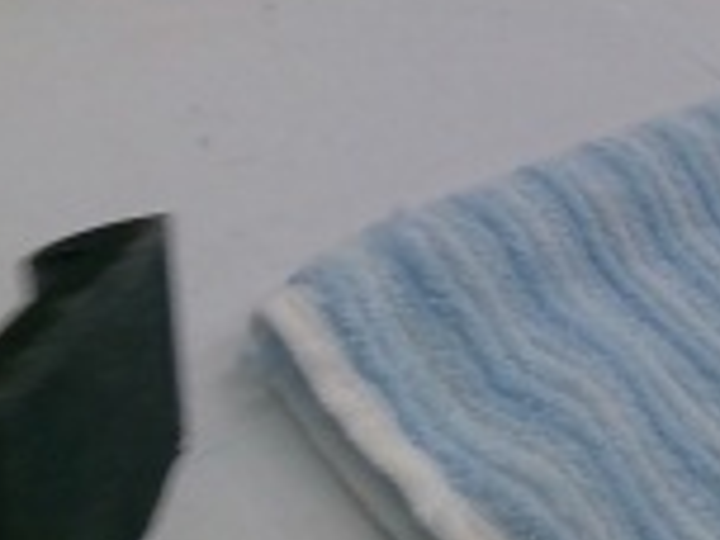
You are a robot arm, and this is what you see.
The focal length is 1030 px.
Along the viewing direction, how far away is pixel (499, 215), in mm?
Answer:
About 209 millimetres from the camera.
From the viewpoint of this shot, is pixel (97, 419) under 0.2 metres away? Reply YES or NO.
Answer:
YES
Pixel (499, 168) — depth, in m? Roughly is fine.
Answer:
Its depth is about 0.24 metres.
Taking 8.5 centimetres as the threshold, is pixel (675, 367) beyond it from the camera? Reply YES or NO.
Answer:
YES
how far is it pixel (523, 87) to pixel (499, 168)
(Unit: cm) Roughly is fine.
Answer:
Around 4 centimetres.
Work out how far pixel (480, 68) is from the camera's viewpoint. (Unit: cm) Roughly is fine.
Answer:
Pixel (480, 68) sits about 27 centimetres away.
